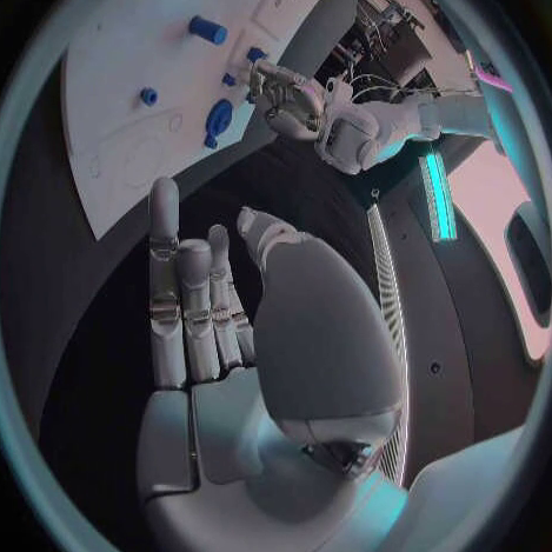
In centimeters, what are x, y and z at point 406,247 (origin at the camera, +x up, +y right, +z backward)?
(28.5, 169.9, -164.4)

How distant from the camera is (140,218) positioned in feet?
0.688

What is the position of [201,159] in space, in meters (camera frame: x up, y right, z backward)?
(0.201, -0.159, -0.284)

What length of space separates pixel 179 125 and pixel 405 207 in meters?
2.872

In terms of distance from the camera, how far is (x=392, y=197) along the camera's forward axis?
88.22 inches

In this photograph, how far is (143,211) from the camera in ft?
0.676

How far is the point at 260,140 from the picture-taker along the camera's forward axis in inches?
21.98

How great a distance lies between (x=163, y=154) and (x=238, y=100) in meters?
0.181

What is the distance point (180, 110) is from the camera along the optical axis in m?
0.143

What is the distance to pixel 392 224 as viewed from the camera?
2024mm

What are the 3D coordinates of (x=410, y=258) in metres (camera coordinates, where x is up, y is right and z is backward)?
(0.165, 1.645, -1.537)

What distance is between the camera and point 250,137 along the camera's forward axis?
0.437m

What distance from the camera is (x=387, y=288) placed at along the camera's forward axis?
1.610 meters

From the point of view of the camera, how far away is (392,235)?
193.0 cm

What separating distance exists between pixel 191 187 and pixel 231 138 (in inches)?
5.58
